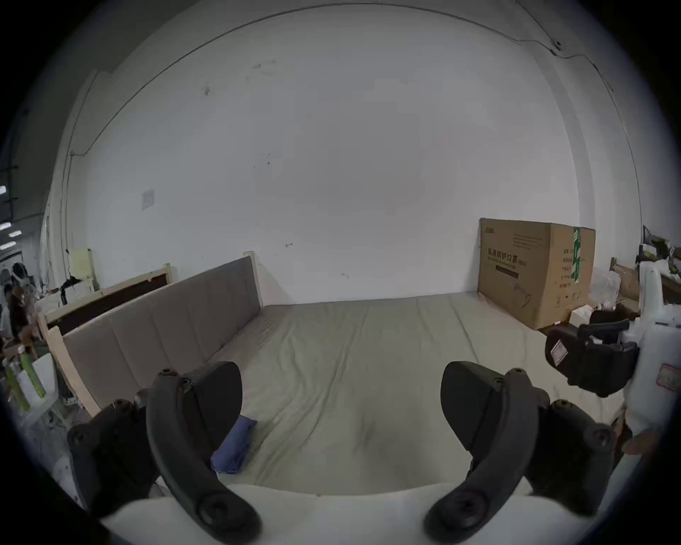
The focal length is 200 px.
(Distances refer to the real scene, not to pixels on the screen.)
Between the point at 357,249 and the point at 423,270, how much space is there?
443 millimetres

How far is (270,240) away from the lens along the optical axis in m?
1.235

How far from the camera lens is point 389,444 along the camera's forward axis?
35.2cm

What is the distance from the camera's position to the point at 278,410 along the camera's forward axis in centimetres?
47.4

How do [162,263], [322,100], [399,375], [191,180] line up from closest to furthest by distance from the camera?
[399,375]
[322,100]
[191,180]
[162,263]

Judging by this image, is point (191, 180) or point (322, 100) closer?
point (322, 100)

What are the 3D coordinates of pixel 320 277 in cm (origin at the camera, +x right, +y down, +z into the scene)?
(-13.0, 2.7, 127.2)

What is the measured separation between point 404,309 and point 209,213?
1448 millimetres

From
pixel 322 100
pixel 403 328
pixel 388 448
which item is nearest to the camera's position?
pixel 388 448

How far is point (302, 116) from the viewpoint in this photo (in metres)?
1.025

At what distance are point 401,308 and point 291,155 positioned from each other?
1130mm

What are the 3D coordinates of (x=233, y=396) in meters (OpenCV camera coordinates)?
(-0.051, 0.059, 0.076)

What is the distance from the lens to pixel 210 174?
1.145 meters

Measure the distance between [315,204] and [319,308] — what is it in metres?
0.631

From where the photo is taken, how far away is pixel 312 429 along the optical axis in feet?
1.354

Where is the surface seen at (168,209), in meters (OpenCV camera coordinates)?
(-1.435, -0.530, 1.223)

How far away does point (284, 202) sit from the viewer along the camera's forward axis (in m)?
1.173

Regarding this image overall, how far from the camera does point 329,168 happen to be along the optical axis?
1107 millimetres

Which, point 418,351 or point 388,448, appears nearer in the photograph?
point 388,448

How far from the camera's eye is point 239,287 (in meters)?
1.033

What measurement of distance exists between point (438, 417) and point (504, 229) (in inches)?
40.57

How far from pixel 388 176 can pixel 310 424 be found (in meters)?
1.232

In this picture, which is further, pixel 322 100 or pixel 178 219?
pixel 178 219
